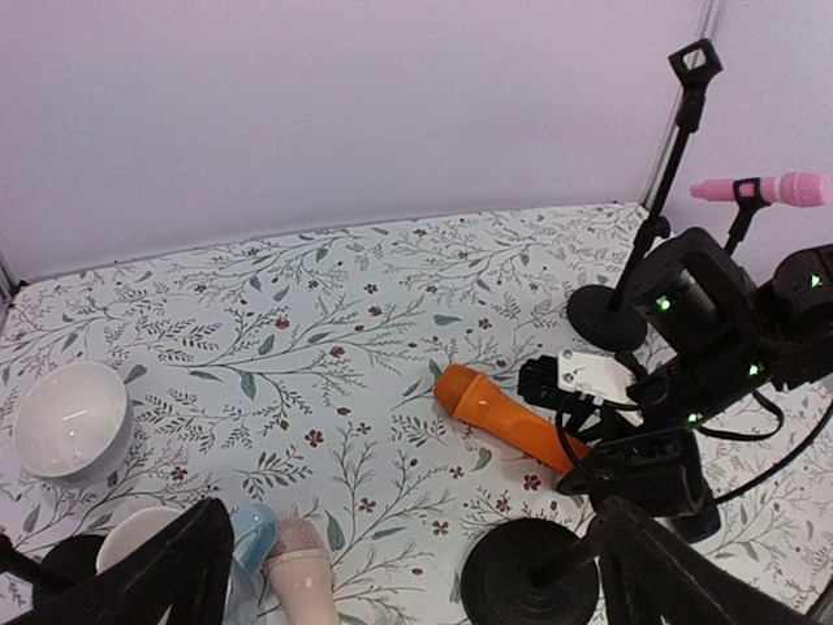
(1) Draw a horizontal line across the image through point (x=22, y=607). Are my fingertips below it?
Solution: No.
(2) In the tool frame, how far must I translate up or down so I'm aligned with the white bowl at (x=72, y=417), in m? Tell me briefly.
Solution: It's 0.138 meters down.
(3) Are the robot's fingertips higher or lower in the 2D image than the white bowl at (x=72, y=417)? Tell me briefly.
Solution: In the 2D image, the robot's fingertips appear lower than the white bowl at (x=72, y=417).
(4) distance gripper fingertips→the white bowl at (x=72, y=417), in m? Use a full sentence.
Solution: The gap from the gripper tips to the white bowl is around 0.382 meters.
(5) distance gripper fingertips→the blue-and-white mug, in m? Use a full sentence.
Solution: The gap from the gripper tips to the blue-and-white mug is around 0.176 meters.
